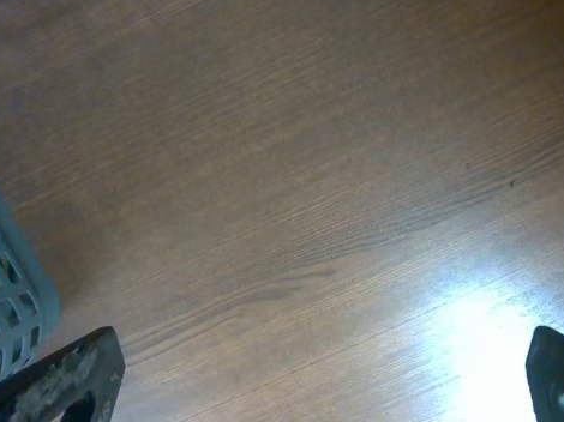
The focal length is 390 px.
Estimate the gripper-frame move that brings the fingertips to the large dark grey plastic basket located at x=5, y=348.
left by 22.7 centimetres, down by 13.2 centimetres and forward by 13.0 centimetres

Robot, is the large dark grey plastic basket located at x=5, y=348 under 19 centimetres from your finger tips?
no

